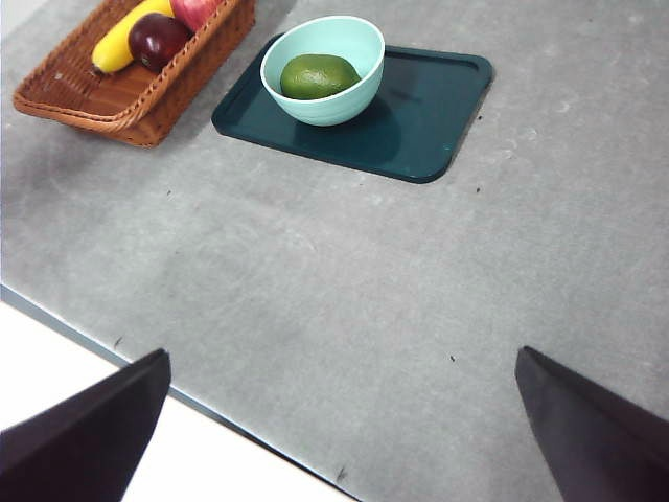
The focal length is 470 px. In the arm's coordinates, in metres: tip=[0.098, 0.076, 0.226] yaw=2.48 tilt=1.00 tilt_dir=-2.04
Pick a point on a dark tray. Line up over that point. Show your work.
Dark tray: at (439, 116)
Going straight down, the gripper lands at: (433, 487)
Error right in the picture: about 0.037 m
Error up in the picture: about 0.315 m
Picture right, in the arm's axes = (cos(yaw), sin(yaw)) = (cos(2.48), sin(2.48)) = (-0.789, 0.614)
Picture up, in the arm's axes = (-sin(yaw), cos(yaw)) = (-0.614, -0.789)
Move = error right * picture right + error up * picture up = 0.037 * (-0.789, 0.614) + 0.315 * (-0.614, -0.789) = (-0.223, -0.226) m
Goal = tip + move = (0.098, 0.076) + (-0.223, -0.226) = (-0.125, -0.150) m
Length of the move = sqrt((-0.223)^2 + (-0.226)^2) = 0.317 m
Lined up before the move (within 0.02 m)? 0.317 >= 0.02, so no
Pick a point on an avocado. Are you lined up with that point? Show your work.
Avocado: at (321, 76)
Going straight down, the gripper lands at: (433, 487)
Error right in the picture: about -0.065 m
Error up in the picture: about 0.339 m
Picture right, in the arm's axes = (cos(yaw), sin(yaw)) = (cos(2.48), sin(2.48)) = (-0.789, 0.614)
Picture up, in the arm's axes = (-sin(yaw), cos(yaw)) = (-0.614, -0.789)
Move = error right * picture right + error up * picture up = -0.065 * (-0.789, 0.614) + 0.339 * (-0.614, -0.789) = (-0.157, -0.307) m
Goal = tip + move = (0.098, 0.076) + (-0.157, -0.307) = (-0.059, -0.231) m
Length of the move = sqrt((-0.157)^2 + (-0.307)^2) = 0.345 m
Lined up (within 0.02 m)? 0.345 >= 0.02, so no
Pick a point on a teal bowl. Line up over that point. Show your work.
Teal bowl: at (345, 108)
Going straight down, the gripper lands at: (433, 487)
Error right in the picture: about -0.045 m
Error up in the picture: about 0.306 m
Picture right, in the arm's axes = (cos(yaw), sin(yaw)) = (cos(2.48), sin(2.48)) = (-0.789, 0.614)
Picture up, in the arm's axes = (-sin(yaw), cos(yaw)) = (-0.614, -0.789)
Move = error right * picture right + error up * picture up = -0.045 * (-0.789, 0.614) + 0.306 * (-0.614, -0.789) = (-0.152, -0.269) m
Goal = tip + move = (0.098, 0.076) + (-0.152, -0.269) = (-0.054, -0.193) m
Length of the move = sqrt((-0.152)^2 + (-0.269)^2) = 0.309 m
Lined up before the move (within 0.02 m)? 0.309 >= 0.02, so no
